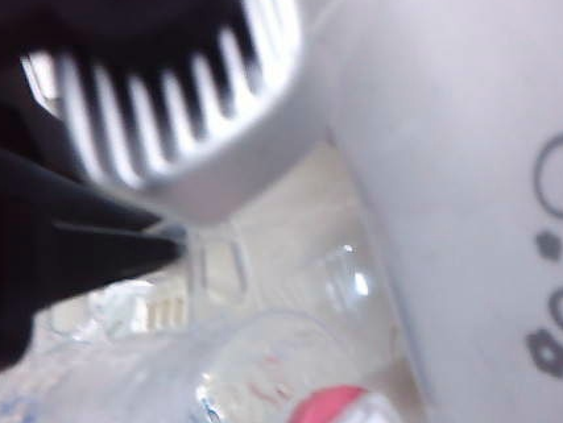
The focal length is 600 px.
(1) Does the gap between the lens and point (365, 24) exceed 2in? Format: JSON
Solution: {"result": true}
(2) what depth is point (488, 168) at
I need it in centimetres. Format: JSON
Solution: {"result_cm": 7.6}
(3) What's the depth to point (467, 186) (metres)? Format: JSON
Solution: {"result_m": 0.080}
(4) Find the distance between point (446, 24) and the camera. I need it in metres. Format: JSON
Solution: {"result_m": 0.076}
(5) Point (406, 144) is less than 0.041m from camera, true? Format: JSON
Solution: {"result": false}
